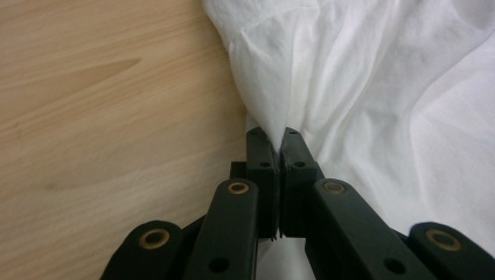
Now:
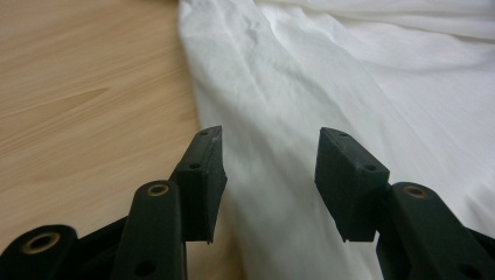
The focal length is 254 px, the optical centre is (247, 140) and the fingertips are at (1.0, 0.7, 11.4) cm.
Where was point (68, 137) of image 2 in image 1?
[87, 126]
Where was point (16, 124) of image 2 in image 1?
[17, 101]
